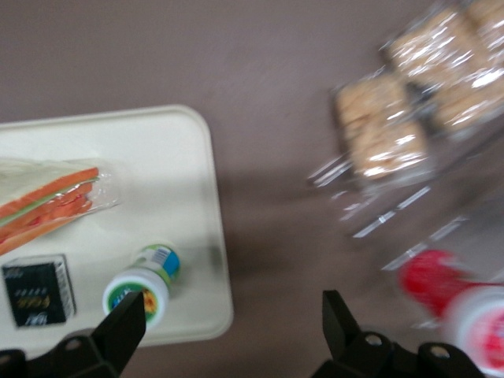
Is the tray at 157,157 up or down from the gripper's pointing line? up
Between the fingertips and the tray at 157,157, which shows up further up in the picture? the tray at 157,157
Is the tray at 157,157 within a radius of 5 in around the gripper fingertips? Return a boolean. false
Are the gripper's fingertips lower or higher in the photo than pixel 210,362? higher
